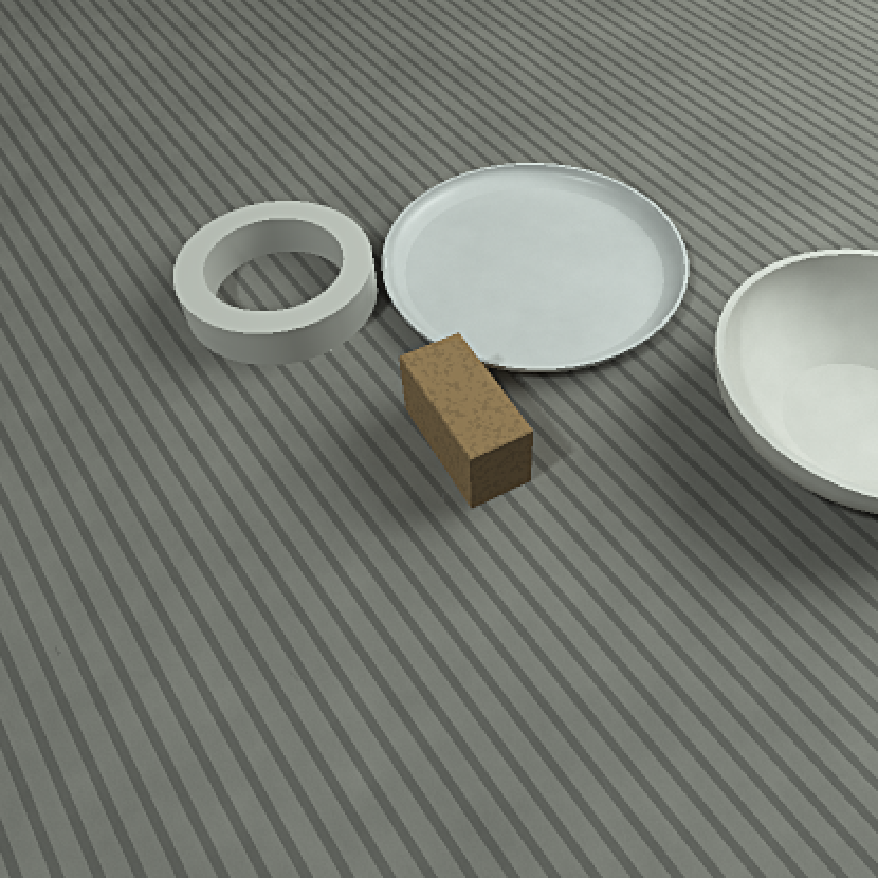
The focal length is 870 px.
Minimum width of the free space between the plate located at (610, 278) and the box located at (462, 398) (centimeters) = 0.9
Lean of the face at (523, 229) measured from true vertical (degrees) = 90
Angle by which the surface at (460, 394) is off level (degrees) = 0
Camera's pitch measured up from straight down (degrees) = 38
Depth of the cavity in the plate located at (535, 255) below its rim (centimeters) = 0.9
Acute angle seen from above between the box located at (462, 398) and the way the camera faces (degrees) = 23
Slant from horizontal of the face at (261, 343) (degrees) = 88
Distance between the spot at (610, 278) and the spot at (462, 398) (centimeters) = 15.2
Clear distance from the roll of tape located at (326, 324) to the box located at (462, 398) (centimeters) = 6.0
